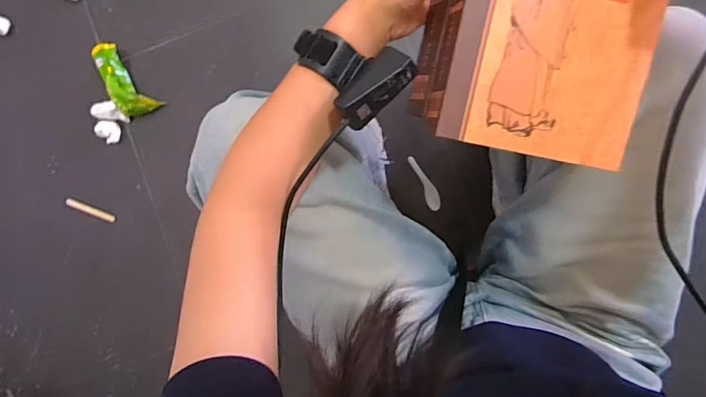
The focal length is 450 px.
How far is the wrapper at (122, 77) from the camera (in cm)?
91.8
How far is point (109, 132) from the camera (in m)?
0.910
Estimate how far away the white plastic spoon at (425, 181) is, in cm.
86.9
